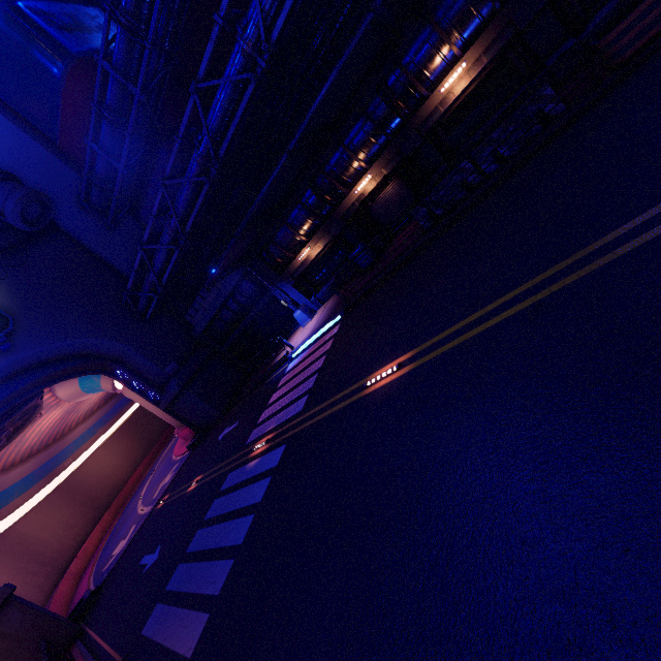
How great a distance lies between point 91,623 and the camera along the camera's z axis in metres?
15.3

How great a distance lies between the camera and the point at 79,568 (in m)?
29.6

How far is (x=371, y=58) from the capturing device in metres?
11.6

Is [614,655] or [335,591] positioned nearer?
[614,655]

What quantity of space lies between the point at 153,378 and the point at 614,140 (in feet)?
89.6

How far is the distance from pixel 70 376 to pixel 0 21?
22384 mm

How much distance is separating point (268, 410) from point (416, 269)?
8.92 meters

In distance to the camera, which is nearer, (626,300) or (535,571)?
(535,571)

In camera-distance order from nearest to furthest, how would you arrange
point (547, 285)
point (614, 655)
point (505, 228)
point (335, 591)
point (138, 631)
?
point (614, 655)
point (335, 591)
point (547, 285)
point (505, 228)
point (138, 631)

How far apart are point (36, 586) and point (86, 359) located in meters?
17.9

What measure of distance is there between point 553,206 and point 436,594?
7306 millimetres

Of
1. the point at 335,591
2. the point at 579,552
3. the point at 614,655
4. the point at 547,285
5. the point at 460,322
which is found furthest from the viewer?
the point at 460,322

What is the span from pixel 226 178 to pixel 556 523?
18674 mm

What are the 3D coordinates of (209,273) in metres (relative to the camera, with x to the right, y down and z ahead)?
(-8.01, -3.78, 21.81)

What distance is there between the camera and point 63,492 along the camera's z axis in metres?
39.0

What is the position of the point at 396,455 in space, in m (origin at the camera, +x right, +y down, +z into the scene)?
(1.12, 2.15, 5.67)

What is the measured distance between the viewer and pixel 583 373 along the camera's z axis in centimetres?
392

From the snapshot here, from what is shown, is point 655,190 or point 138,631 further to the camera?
point 138,631

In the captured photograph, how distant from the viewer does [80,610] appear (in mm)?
17594

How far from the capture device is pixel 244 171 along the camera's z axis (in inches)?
653

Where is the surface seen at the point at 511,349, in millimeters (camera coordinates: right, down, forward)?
(2811, 296, 5125)

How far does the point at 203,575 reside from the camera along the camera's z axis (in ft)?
28.7

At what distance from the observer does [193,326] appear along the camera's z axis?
88.3ft
